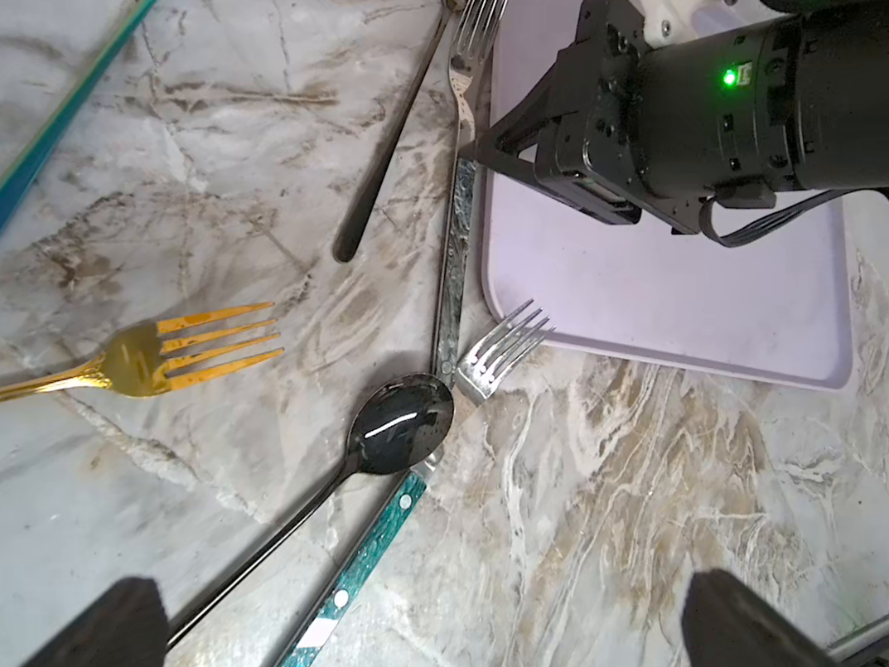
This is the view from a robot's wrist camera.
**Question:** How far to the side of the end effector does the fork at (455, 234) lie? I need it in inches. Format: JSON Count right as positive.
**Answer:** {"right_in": 0.6}

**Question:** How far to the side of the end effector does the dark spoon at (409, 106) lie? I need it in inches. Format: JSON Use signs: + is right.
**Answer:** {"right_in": -0.4}

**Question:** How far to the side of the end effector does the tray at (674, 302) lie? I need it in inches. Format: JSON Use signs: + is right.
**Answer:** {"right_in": 6.7}

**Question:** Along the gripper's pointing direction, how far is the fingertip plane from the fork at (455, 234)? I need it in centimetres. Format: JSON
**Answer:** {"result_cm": 21.4}

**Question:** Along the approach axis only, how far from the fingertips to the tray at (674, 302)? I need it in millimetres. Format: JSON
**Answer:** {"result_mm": 275}

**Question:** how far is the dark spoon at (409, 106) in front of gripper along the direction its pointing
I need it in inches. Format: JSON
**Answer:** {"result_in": 9.4}

